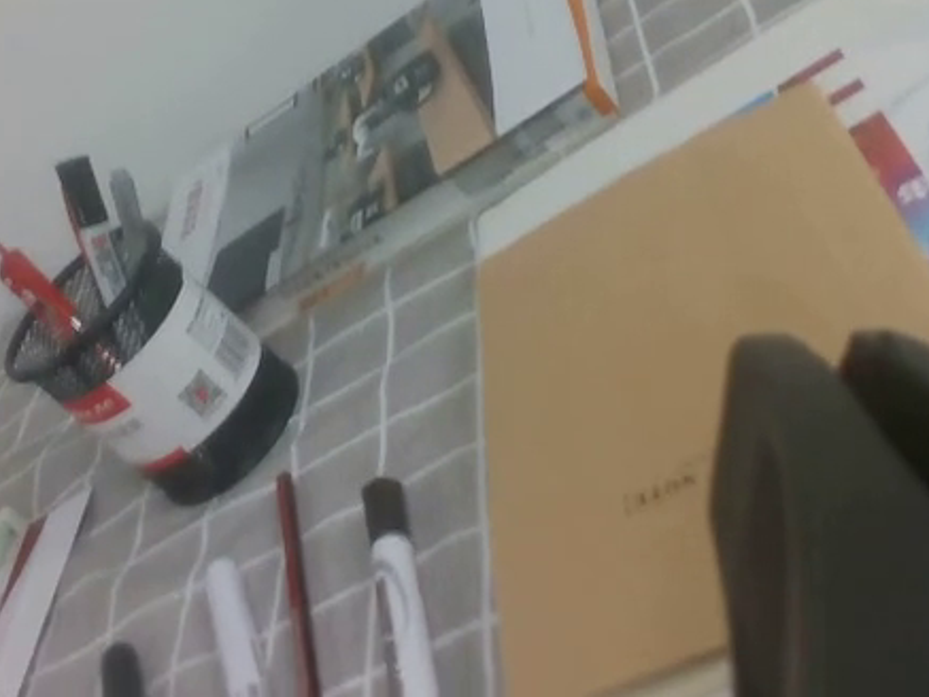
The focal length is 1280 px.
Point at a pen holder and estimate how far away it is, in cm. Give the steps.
Pixel: (162, 372)
Endpoints: (103, 438), (215, 299)
Apparent span = √((215 − 103)² + (438 − 299)²) = 179 px
Actual span ≈ 7.6 cm
Distance from the camera = focal length × actual span ÷ apparent span = 1280 × 7.6 ÷ 179 = 54.3 cm
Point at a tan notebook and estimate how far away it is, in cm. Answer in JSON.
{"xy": [762, 228], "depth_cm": 40.8}
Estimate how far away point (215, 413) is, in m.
0.549
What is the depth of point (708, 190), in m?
0.440
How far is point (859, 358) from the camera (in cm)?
11.2
